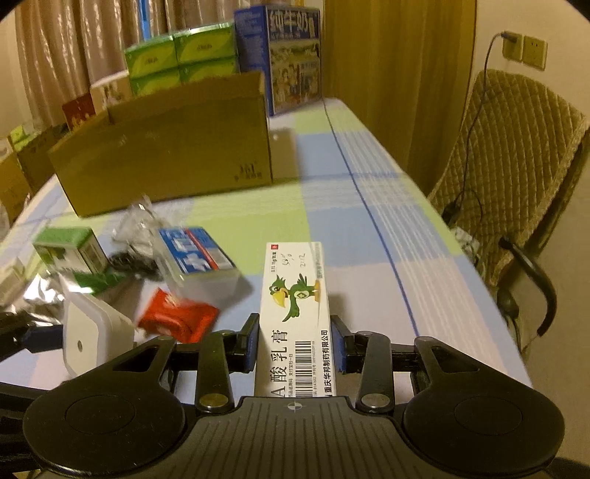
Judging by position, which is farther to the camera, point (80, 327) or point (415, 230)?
point (415, 230)

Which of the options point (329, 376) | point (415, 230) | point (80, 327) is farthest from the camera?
point (415, 230)

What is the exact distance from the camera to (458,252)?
0.853ft

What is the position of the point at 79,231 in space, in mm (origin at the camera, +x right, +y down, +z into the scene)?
(-233, -24, 233)

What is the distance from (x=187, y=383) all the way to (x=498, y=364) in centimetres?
24.1

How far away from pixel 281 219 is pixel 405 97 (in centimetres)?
68.3

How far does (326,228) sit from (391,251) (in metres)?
0.07

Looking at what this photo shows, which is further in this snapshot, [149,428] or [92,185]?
[92,185]

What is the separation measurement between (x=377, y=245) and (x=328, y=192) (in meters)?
0.11

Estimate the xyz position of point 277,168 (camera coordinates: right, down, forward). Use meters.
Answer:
(-0.023, -0.129, 0.402)

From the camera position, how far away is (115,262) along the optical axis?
0.866ft

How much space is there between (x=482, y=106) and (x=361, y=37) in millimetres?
390

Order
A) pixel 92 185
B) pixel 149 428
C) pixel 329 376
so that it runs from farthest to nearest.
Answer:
pixel 92 185 → pixel 329 376 → pixel 149 428

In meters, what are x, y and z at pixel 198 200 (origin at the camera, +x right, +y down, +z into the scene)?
(-0.130, -0.074, 0.357)

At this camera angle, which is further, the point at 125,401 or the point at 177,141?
the point at 177,141

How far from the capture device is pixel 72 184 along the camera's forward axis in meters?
0.31

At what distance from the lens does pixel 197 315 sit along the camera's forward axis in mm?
208

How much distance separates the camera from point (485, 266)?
0.61 metres

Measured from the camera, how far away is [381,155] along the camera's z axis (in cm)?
42.5

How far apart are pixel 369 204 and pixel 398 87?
1.967ft

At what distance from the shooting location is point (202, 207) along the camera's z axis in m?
0.34

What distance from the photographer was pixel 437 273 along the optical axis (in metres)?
0.24

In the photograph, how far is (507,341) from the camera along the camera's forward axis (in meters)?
0.18
